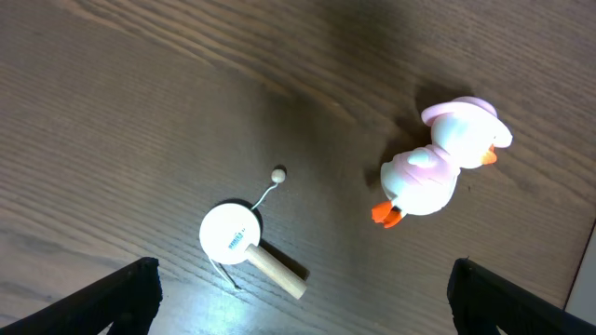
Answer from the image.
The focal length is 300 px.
(1) In the photo, is the wooden handle at pixel (264, 261) further right or further left than the pink-and-white toy at pixel (419, 176)?
Solution: left
(2) Does the pink-and-white toy at pixel (419, 176) need to move down or up in the image so that it reaches the wooden handle at pixel (264, 261)?
Solution: down
